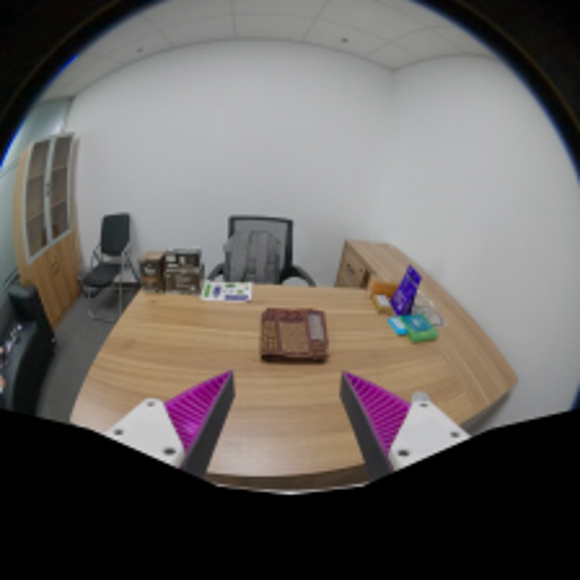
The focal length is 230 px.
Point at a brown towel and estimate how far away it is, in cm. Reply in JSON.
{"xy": [286, 335], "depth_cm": 64.2}
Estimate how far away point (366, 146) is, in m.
1.642
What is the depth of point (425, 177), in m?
1.274
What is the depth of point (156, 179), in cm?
151.8
